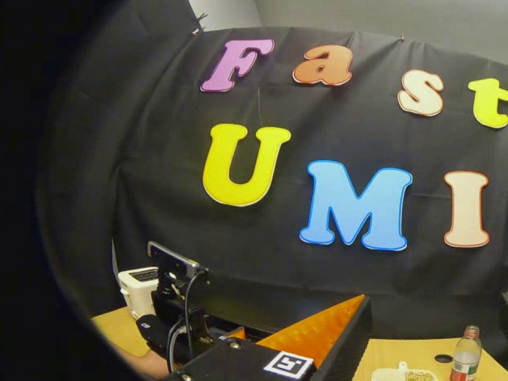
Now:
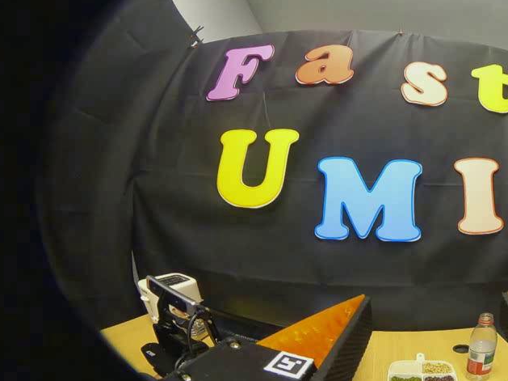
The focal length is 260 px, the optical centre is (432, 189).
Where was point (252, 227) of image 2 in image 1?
[236, 226]
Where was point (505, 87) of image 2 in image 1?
[500, 102]
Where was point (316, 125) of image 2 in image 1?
[310, 126]
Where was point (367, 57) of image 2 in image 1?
[367, 61]
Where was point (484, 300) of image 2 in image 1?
[465, 313]
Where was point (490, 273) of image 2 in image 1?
[473, 285]
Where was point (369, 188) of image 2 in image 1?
[358, 194]
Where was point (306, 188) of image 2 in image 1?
[294, 189]
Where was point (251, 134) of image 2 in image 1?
[242, 130]
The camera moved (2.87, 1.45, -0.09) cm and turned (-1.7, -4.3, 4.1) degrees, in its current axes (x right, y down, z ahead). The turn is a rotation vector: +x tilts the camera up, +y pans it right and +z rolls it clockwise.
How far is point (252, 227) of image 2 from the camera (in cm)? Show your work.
Same point in image 1: (236, 226)
Lens distortion: too large to triangulate
Depth ≈ 68.6 cm
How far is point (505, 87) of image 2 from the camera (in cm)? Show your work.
Same point in image 1: (500, 102)
Lens distortion: too large to triangulate
Depth ≈ 100.6 cm
